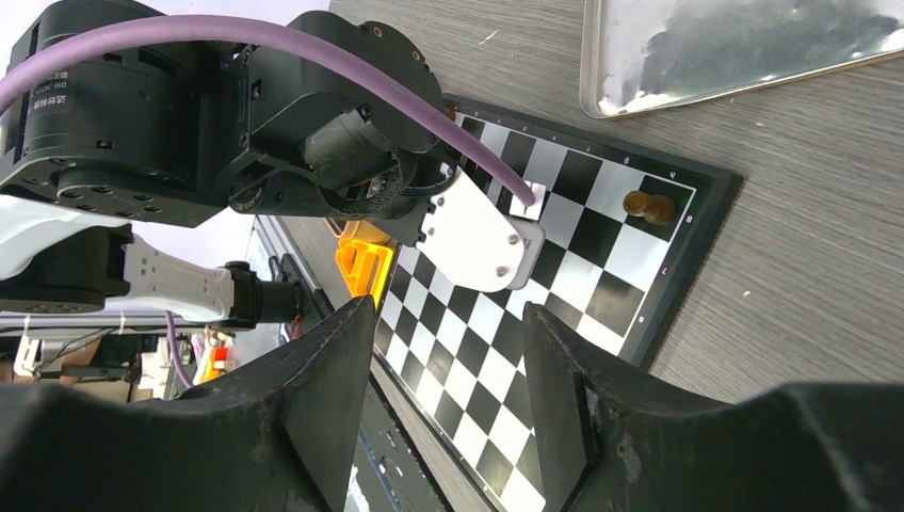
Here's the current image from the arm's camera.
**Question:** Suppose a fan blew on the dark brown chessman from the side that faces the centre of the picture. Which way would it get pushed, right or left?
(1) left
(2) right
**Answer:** (2) right

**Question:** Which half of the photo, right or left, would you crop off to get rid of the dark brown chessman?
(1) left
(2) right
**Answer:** (2) right

